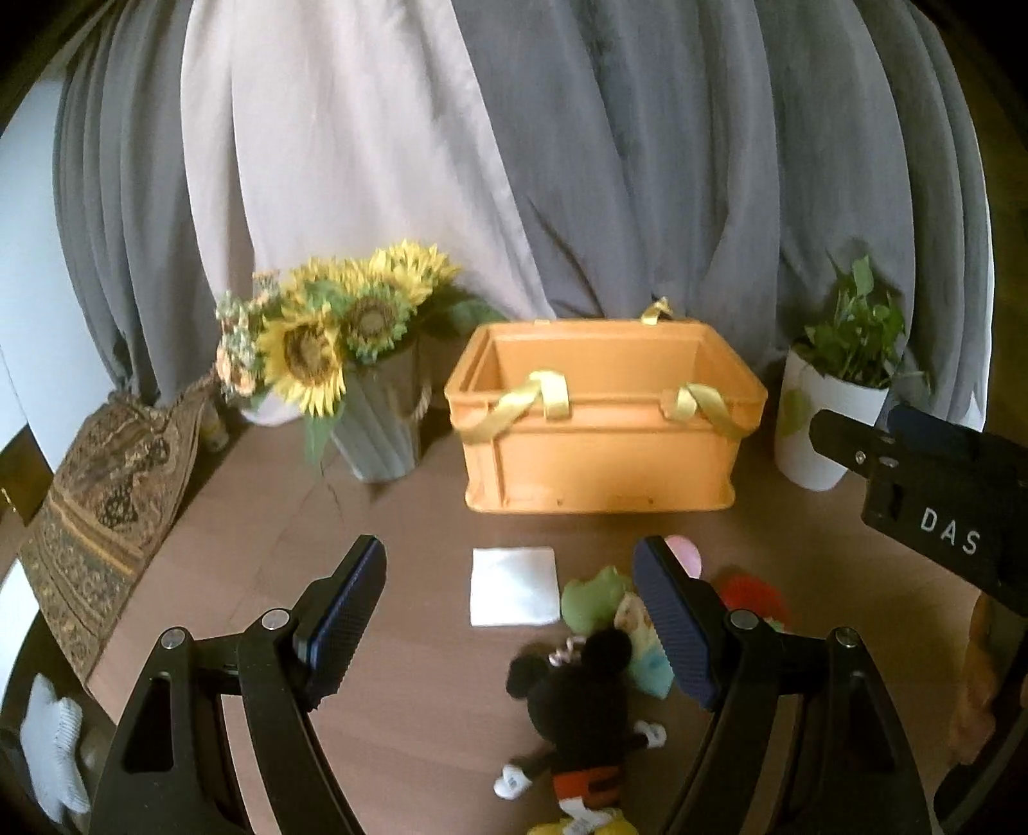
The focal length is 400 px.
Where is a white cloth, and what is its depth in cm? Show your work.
Pixel: (515, 589)
Opposite edges: (471, 587), (558, 586)
Size in pixels = sqrt((558 - 471)**2 + (587 - 586)**2) = 87 px
Actual size ~ 7.7 cm
Depth = focal length * actual size / size in pixels = 400 * 7.7 / 87 = 35.4 cm
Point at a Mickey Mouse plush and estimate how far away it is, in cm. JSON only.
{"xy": [579, 700], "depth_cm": 20.8}
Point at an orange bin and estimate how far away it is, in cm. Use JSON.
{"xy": [615, 456], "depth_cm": 36.2}
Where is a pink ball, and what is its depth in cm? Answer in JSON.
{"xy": [683, 543], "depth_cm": 31.7}
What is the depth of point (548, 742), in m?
0.218
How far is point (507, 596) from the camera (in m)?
0.327
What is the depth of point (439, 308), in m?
0.449
